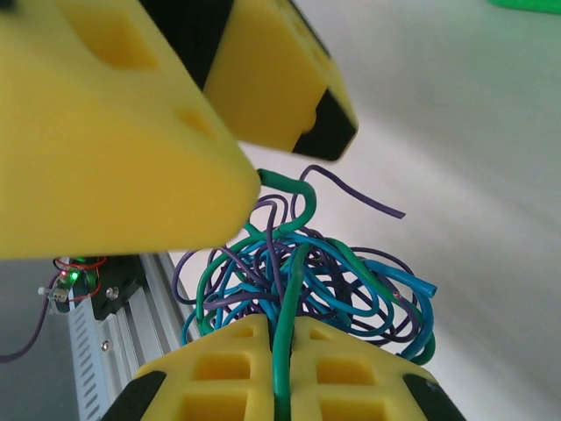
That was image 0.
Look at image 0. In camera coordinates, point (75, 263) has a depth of 391 mm.
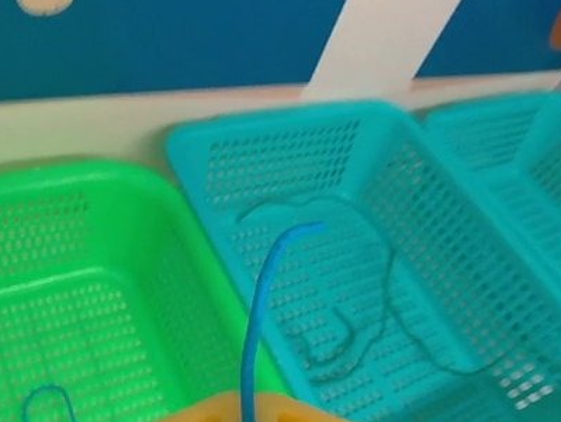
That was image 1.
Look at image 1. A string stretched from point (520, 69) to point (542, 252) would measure 253 mm.
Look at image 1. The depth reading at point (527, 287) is 472 mm.
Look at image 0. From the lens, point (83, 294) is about 380 mm away.
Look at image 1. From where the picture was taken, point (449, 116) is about 578 mm away.
